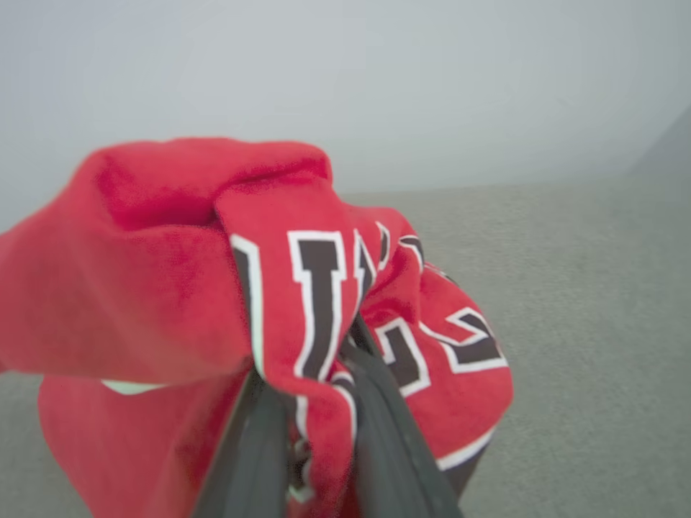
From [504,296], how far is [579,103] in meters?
0.32

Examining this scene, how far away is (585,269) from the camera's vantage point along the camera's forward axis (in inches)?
14.78

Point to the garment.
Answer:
(147, 288)

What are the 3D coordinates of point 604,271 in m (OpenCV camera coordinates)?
(0.262, 0.013, 0.378)

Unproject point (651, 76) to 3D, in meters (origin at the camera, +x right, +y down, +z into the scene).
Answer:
(0.399, -0.238, 0.469)

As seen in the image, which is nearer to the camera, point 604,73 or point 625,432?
point 625,432

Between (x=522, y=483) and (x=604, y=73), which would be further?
(x=604, y=73)

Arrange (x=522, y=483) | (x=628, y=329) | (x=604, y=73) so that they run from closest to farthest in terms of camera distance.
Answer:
1. (x=522, y=483)
2. (x=628, y=329)
3. (x=604, y=73)

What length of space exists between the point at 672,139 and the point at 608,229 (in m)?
0.29

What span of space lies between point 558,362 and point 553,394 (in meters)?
0.03

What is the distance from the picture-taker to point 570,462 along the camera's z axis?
0.25m

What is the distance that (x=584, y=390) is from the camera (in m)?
0.29

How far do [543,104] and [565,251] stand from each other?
207 millimetres

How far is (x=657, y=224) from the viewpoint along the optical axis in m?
0.45

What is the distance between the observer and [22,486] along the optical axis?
0.619ft

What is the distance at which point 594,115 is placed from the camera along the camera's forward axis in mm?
501

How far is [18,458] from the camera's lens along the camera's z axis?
0.20m

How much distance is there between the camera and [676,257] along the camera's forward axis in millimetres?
416
